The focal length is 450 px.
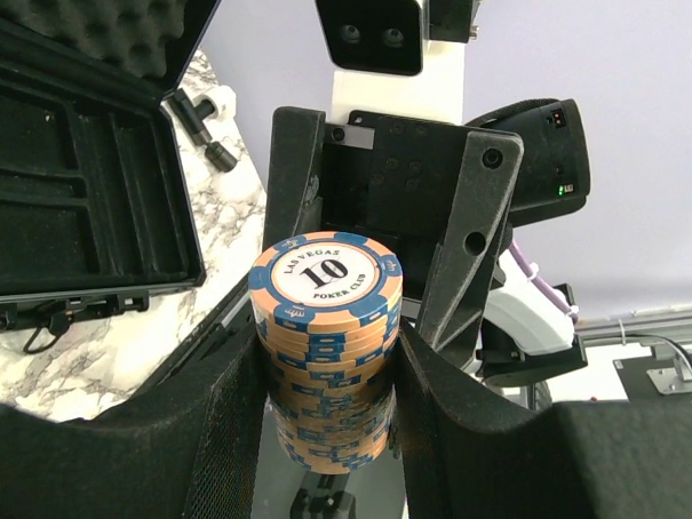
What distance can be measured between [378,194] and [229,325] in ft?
1.608

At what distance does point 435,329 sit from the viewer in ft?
0.525

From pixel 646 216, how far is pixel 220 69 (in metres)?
0.707

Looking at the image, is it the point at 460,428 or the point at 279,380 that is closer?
the point at 460,428

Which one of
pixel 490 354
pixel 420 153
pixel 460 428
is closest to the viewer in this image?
pixel 460 428

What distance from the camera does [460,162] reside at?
180 millimetres

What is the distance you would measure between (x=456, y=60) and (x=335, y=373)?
5.58 inches

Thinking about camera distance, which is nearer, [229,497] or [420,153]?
[229,497]

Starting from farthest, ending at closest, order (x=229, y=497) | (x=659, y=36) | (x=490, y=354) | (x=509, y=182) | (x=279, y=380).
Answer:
(x=659, y=36) → (x=490, y=354) → (x=509, y=182) → (x=279, y=380) → (x=229, y=497)

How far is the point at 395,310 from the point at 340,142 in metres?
0.105

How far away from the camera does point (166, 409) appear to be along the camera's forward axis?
75 millimetres

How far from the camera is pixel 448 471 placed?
0.215 feet

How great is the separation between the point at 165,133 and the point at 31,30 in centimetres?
15.5

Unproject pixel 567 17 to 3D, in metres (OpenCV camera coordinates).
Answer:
(0.285, -0.311, 0.573)

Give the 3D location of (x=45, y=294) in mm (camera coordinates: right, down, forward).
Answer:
(-230, 27, 342)

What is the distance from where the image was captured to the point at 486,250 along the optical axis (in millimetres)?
175

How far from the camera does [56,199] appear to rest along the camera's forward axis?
0.407 meters

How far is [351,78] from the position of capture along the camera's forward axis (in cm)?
20.0

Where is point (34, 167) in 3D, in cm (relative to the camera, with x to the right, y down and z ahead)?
(-27.6, -8.2, 39.9)

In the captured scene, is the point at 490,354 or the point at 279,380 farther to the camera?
the point at 490,354

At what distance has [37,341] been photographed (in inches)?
15.41

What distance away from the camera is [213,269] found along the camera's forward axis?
0.624 m

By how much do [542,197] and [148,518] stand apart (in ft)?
0.792
